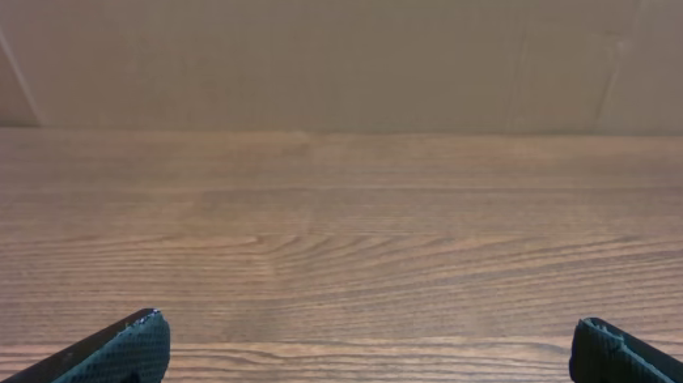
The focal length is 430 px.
What distance separates the surface at [650, 79] from the camera, in meters? Roughly is fine. Number only. Answer: 0.57
Between the surface at [412, 247] and the surface at [47, 8], which is further from where the shot was taken? Answer: surface at [47, 8]
Who's farther from the camera here, the surface at [558, 228] or the surface at [395, 42]? Answer: surface at [395, 42]
The surface at [402, 224] closer than the surface at [482, 97]? Answer: yes
